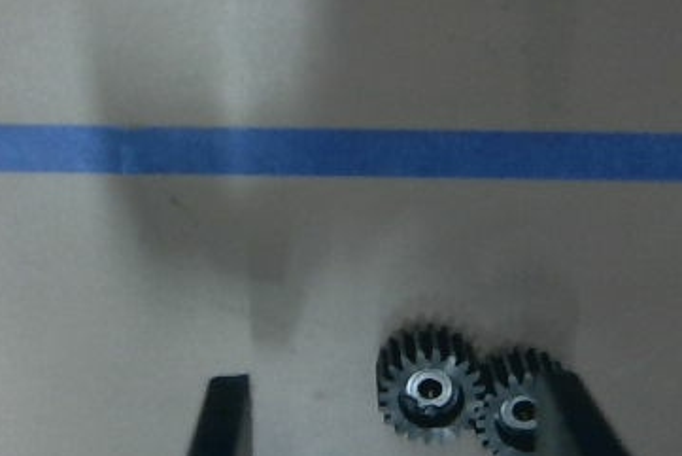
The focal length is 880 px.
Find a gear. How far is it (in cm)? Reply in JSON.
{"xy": [429, 388], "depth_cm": 18.2}
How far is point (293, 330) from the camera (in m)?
0.183
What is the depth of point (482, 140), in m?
0.172
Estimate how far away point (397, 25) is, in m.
0.167
